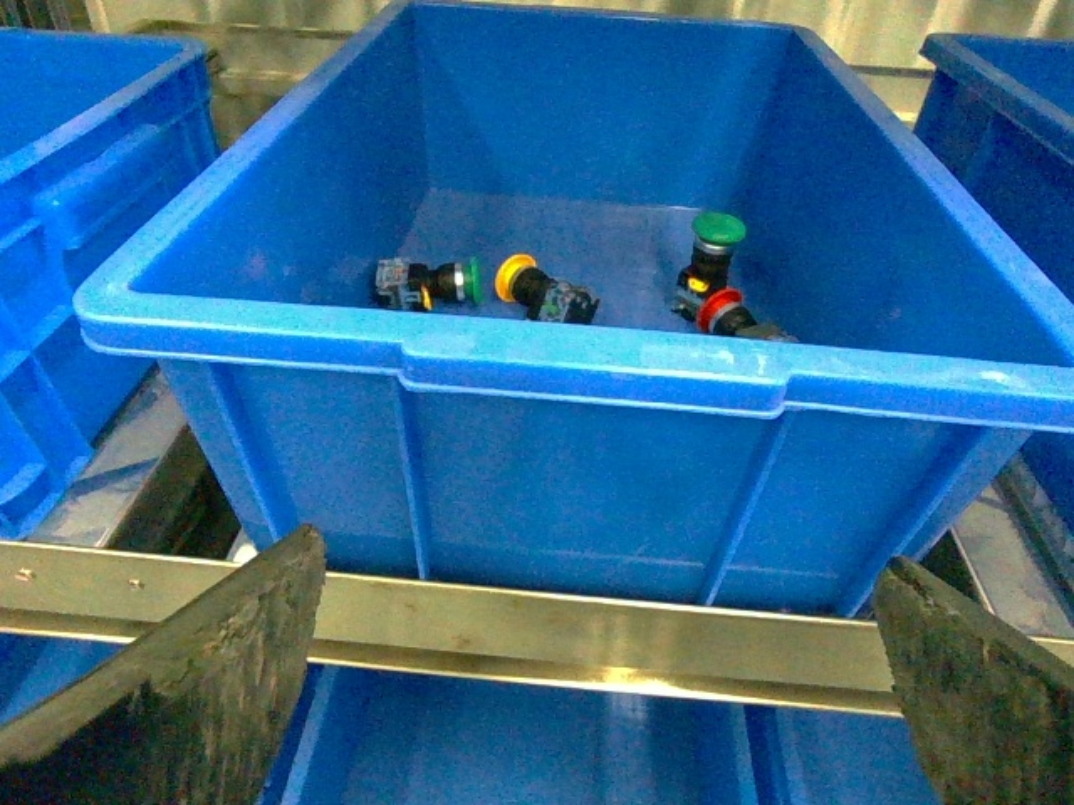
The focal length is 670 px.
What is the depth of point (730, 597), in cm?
30.9
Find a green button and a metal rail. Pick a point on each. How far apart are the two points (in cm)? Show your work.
Green button: at (717, 227), depth: about 50.2 cm
Metal rail: at (393, 624), depth: about 31.5 cm
Offset across the image: about 31.4 cm
Depth offset = 50.2 - 31.5 = 18.7 cm
Total distance = sqrt(offset across the image^2 + depth offset^2) = sqrt(31.4^2 + 18.7^2) = 36.5 cm
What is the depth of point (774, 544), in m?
0.278
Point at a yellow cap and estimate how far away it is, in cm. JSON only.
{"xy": [516, 264], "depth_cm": 50.5}
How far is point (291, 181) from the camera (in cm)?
33.9
